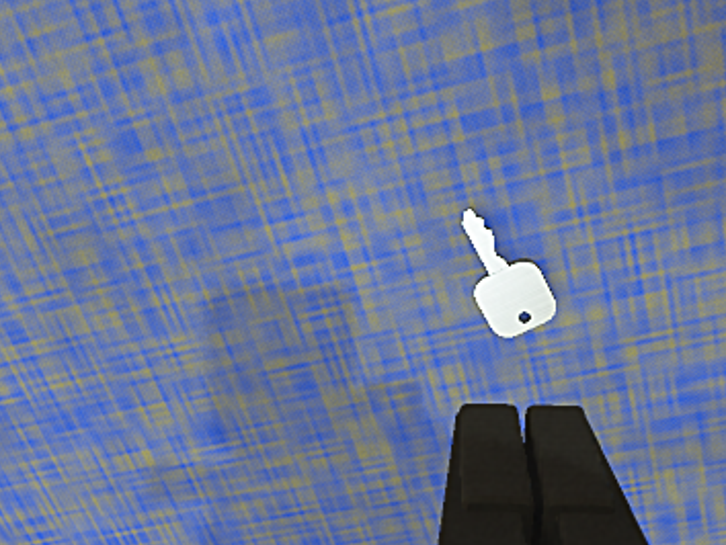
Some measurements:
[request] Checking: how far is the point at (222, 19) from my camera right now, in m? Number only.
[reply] 0.211
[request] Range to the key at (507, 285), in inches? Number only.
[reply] 8.7
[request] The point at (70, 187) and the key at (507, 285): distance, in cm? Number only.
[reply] 13.9
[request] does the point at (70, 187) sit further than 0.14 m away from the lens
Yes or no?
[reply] Yes
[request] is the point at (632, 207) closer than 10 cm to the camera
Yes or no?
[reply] No
